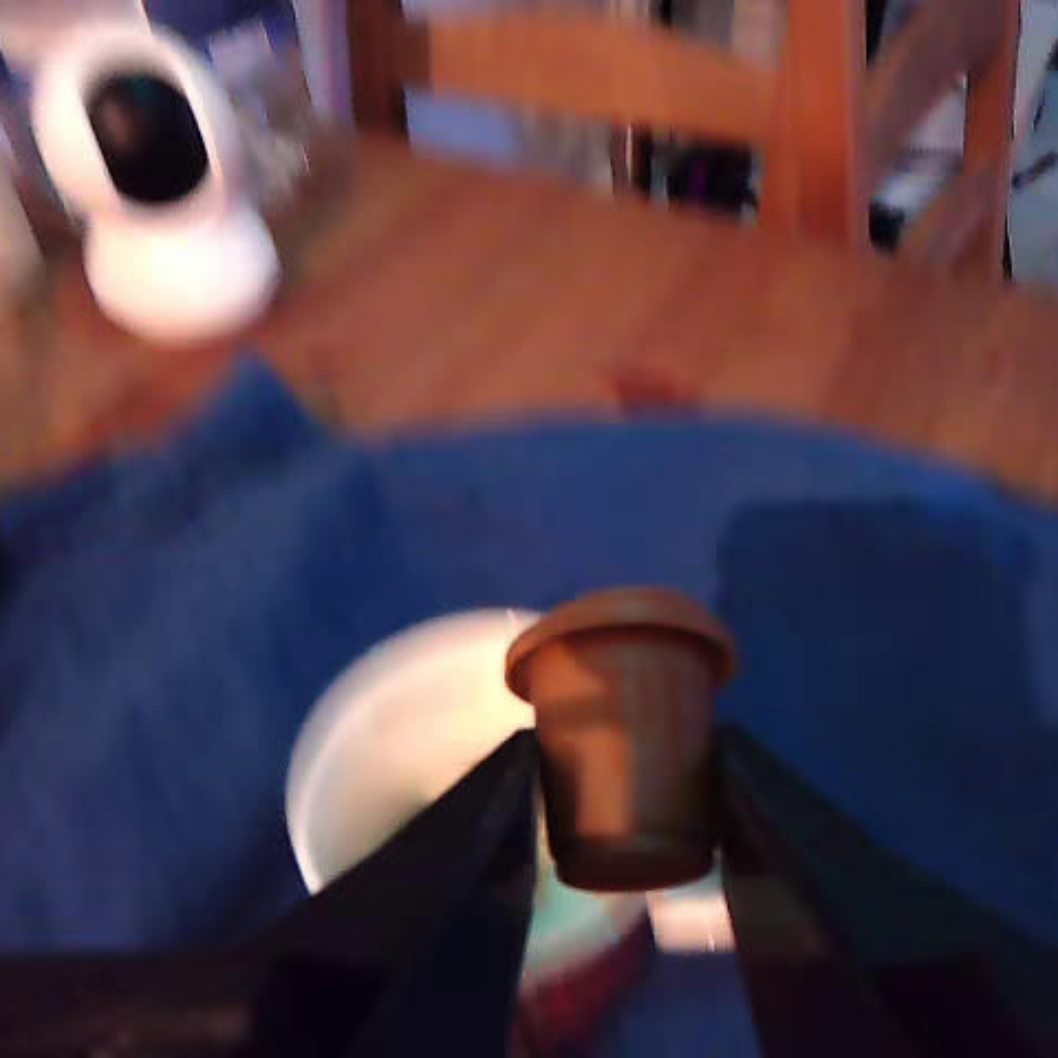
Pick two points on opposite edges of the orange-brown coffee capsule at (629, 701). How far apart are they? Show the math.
True size ≈ 3.4 cm
Edges: (601, 592), (677, 884)
Size in the image = √((677 − 601)² + (884 − 592)²) = 302 px
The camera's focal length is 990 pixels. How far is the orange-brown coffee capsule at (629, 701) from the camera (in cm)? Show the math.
Depth = focal length × true size ÷ size in the image = 990 × 3.4 ÷ 302 = 11.1 cm
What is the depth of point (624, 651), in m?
0.115
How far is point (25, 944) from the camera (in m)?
0.222
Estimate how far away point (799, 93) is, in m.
0.527
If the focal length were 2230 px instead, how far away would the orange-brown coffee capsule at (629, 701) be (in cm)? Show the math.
Depth = focal length × true size ÷ size in the image = 2230 × 3.4 ÷ 302 = 25.1 cm
